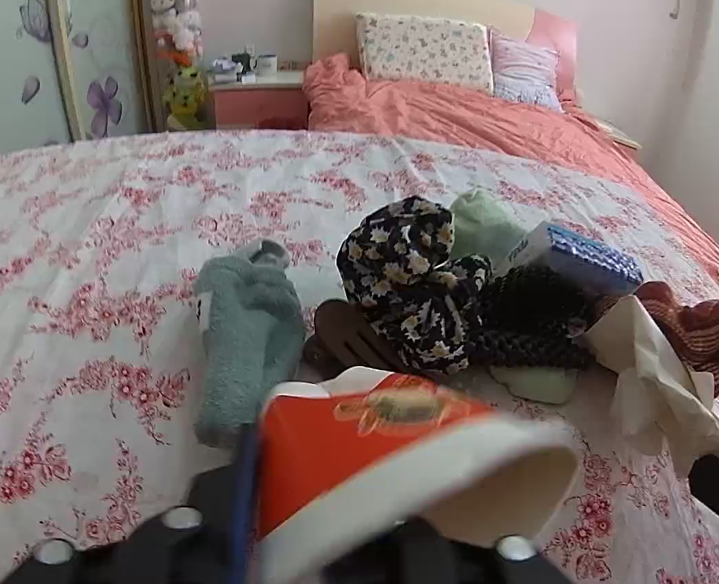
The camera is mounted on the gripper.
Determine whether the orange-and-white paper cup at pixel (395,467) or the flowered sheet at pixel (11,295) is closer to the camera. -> The orange-and-white paper cup.
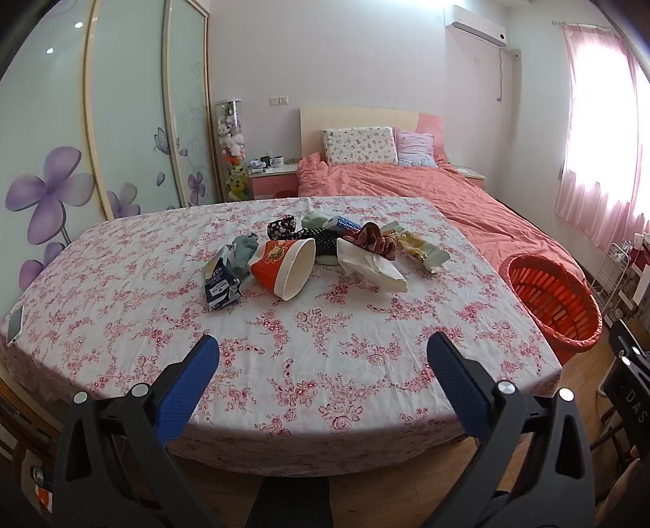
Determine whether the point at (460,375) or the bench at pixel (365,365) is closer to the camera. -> The point at (460,375).
